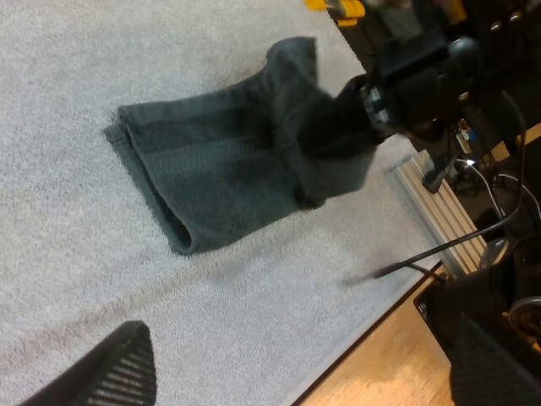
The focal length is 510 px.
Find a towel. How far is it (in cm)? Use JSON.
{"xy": [218, 165], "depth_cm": 48.2}
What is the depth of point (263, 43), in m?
0.609
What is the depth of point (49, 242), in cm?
37.3
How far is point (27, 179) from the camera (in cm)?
38.3
